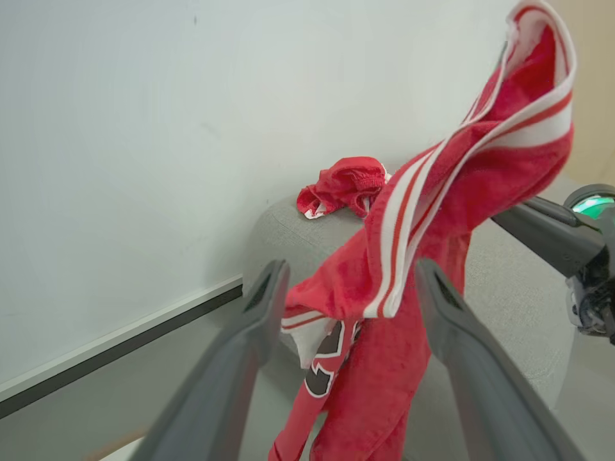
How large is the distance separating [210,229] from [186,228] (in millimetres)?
53

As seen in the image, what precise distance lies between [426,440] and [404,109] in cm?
93.2

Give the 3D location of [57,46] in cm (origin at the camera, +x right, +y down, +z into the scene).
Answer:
(-30.1, -22.2, 40.3)

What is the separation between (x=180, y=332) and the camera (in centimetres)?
73.3

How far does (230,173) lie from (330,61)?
338 mm

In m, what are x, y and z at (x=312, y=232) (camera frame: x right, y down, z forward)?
(0.010, 0.004, 0.537)

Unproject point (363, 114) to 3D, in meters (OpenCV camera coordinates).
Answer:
(0.158, -0.326, 0.874)

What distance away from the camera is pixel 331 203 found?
22.05 inches

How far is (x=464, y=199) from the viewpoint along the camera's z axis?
137 mm

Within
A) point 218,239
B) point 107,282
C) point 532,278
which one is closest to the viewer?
point 532,278

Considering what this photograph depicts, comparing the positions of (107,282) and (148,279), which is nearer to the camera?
(107,282)

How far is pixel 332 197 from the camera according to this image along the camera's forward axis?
0.564 meters

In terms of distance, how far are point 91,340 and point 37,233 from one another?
243 millimetres

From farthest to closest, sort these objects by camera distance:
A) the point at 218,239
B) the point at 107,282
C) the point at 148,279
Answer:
the point at 218,239 → the point at 148,279 → the point at 107,282

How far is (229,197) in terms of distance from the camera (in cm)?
68.7

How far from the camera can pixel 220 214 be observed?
0.693m

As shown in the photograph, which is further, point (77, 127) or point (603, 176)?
point (603, 176)

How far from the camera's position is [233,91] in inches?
23.09

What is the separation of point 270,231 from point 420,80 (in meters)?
0.778

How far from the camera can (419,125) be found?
1.134 meters

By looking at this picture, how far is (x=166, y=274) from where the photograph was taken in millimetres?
666

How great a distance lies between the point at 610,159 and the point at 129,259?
1795 mm

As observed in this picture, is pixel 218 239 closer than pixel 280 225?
No
